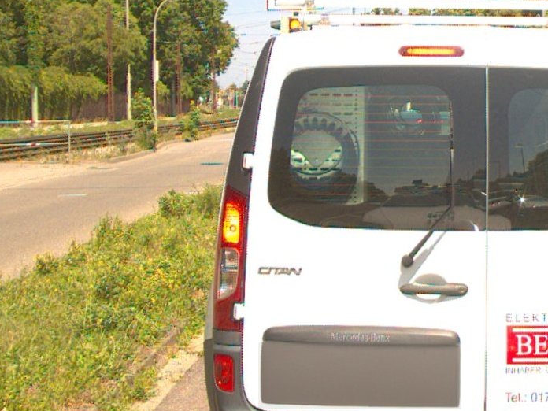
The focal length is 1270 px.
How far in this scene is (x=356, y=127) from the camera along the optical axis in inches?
189

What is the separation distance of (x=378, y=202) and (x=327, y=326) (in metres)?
0.78

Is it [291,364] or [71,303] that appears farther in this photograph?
[71,303]

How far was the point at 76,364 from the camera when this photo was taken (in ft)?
21.5

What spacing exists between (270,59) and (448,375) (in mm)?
1248

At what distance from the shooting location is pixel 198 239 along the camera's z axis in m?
11.9

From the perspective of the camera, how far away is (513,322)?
4.38 meters

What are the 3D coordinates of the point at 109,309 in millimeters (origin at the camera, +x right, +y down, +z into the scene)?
(-911, 550, 7371)

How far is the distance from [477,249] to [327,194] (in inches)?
25.5

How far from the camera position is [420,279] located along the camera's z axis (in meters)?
4.35

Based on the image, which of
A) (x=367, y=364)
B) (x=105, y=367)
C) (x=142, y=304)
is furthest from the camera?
(x=142, y=304)

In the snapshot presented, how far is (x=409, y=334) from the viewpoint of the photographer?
14.4ft

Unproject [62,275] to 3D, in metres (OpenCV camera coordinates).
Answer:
(-1.57, 0.49, 9.90)

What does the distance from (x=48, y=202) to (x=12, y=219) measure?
305cm

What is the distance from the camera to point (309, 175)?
15.8 feet

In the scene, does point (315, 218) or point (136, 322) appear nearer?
point (315, 218)

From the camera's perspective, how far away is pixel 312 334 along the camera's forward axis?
444cm

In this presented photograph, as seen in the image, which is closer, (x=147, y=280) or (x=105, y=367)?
(x=105, y=367)

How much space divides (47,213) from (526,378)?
14.9 meters

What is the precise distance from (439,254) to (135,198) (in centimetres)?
1696

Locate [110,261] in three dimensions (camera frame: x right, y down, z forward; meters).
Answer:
(-1.29, 0.41, 10.49)

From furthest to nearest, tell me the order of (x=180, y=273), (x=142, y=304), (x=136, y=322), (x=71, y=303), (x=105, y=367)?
(x=180, y=273)
(x=71, y=303)
(x=142, y=304)
(x=136, y=322)
(x=105, y=367)

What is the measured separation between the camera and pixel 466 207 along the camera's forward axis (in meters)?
4.35
